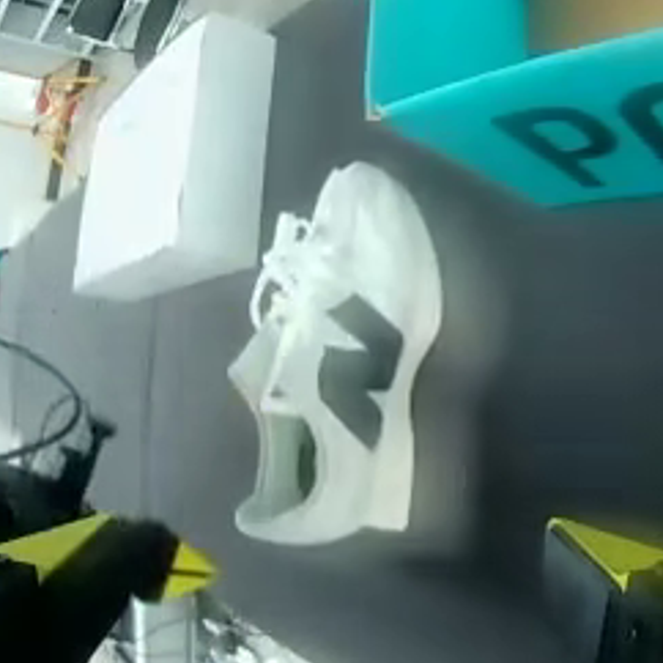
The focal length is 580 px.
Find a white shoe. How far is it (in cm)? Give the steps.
Pixel: (349, 297)
Opposite edges: (303, 543), (365, 164)
Size in the image = sqrt((365 - 303)**2 + (543 - 164)**2) = 384 px
Actual size ~ 27.9 cm
Depth = focal length * actual size / size in the image = 580 * 27.9 / 384 = 42.1 cm
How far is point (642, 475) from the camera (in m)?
0.29
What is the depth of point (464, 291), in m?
0.40
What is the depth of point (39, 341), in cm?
142.6
